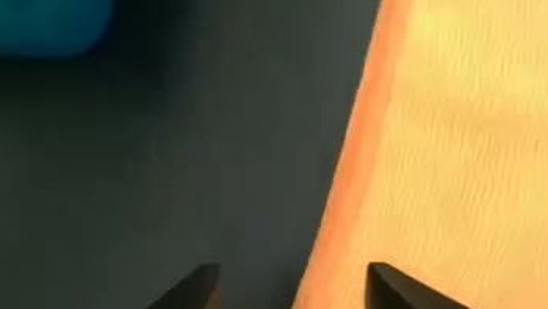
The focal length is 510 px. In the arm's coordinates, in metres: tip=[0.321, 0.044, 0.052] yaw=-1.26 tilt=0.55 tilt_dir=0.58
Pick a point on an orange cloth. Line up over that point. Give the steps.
Orange cloth: at (539, 182)
Spot straight below the gripper: (310, 291)
Gap right in the image ≈ 0.073 m
Gap up in the image ≈ 0.034 m
Image right, in the arm's axes = (cos(yaw), sin(yaw)) = (cos(-1.26), sin(-1.26)) = (0.306, -0.952)
Image up, in the arm's axes = (-sin(yaw), cos(yaw)) = (0.952, 0.306)
Move = gap right · image right + gap up · image up = 0.073 · (0.306, -0.952) + 0.034 · (0.952, 0.306) = (0.055, -0.059) m
Target = tip + move = (0.321, 0.044) + (0.055, -0.059) = (0.376, -0.015) m
Length of the move = √(0.055² + (-0.059)²) = 0.081 m
Lined up to begin with (within 0.02 m)? 0.081 ≥ 0.02, so no
